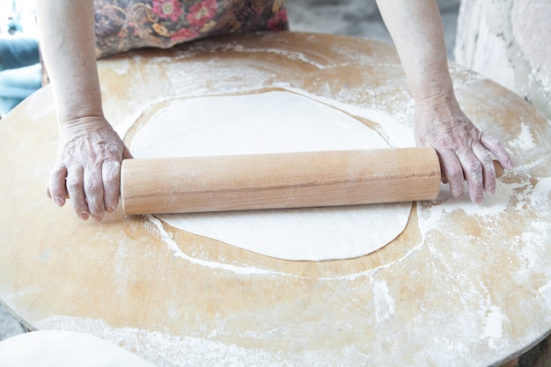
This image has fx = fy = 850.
The estimated depth of the flattened dough near (274, 136) from the camera is 117.7 cm.
